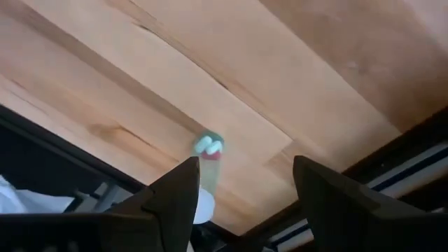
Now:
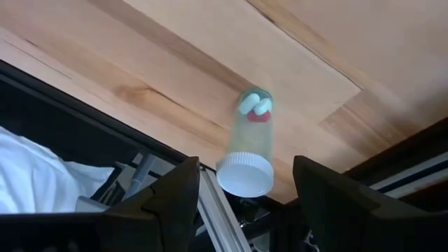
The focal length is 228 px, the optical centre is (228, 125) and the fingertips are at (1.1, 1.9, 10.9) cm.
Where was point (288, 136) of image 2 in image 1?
[237, 174]
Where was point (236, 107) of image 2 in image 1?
[193, 146]
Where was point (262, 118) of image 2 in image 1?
[213, 157]
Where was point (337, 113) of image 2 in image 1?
[277, 157]
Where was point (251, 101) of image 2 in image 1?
[205, 142]
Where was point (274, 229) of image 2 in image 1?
out of view
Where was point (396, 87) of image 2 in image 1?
[318, 140]
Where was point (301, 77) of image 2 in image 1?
[246, 127]
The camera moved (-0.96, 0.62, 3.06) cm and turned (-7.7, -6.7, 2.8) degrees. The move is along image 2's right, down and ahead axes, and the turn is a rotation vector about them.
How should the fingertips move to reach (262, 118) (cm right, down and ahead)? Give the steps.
Same point in image 1: (213, 157)
Lens distortion: small
With the camera's turn undone = (213, 157) rotated by (7.7, 6.7, -2.8) degrees = (241, 126)
Disparity in x = 241 - 262 = -21 px
Pixels from centre = 241 - 228 = 13 px
Depth = (focal length * move right - pixels from centre * move ahead) / disparity = (228 * (-0.96) - 13 * 3.06) / (-21) = (-218.88 - 39.78) / (-21) = -258.66 / (-21) = 12.3 cm
Right of the camera = (x - centre x) * depth / focal length = (262 - 228) * 12.3 / 228 = 1.8 cm
Down from the camera = (y - centre y) * depth / focal length = (118 - 125) * 12.3 / 228 = -0.4 cm
Offset = (right, down, depth) - fingertips = (1.8, -0.4, 12.3) - (1.1, 1.9, 10.9) = (0.7, -2.3, 1.4) cm
Between the fingers? no
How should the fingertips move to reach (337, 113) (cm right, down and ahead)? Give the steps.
Same point in image 1: (277, 157)
Lens distortion: small
With the camera's turn undone = (277, 157) rotated by (7.7, 6.7, -2.8) degrees = (306, 124)
Disparity in x = 306 - 337 = -31 px
Pixels from centre = 306 - 228 = 78 px
Depth = (focal length * move right - pixels from centre * move ahead) / disparity = (228 * (-0.96) - 78 * 3.06) / (-31) = (-218.88 - 238.68) / (-31) = -457.56 / (-31) = 14.8 cm
Right of the camera = (x - centre x) * depth / focal length = (337 - 228) * 14.8 / 228 = 7.1 cm
Down from the camera = (y - centre y) * depth / focal length = (113 - 125) * 14.8 / 228 = -0.8 cm
Offset = (right, down, depth) - fingertips = (7.1, -0.8, 14.8) - (1.1, 1.9, 10.9) = (6.0, -2.7, 3.9) cm
Between the fingers? no
